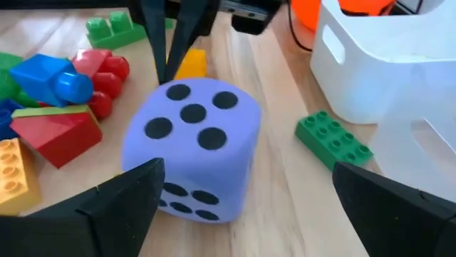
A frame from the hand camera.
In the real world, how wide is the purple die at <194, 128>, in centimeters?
Around 7 cm
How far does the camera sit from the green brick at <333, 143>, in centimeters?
Around 21 cm
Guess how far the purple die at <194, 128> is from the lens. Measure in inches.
Around 5 in
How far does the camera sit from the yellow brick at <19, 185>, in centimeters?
Around 17 cm
